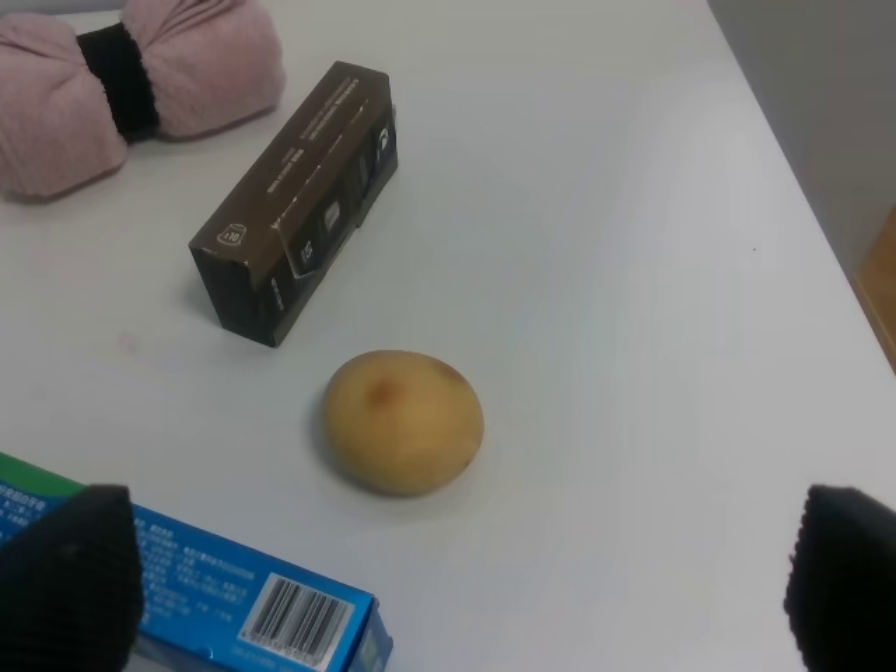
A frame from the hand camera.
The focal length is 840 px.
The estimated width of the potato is 8 centimeters.
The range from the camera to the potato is 36 centimeters.
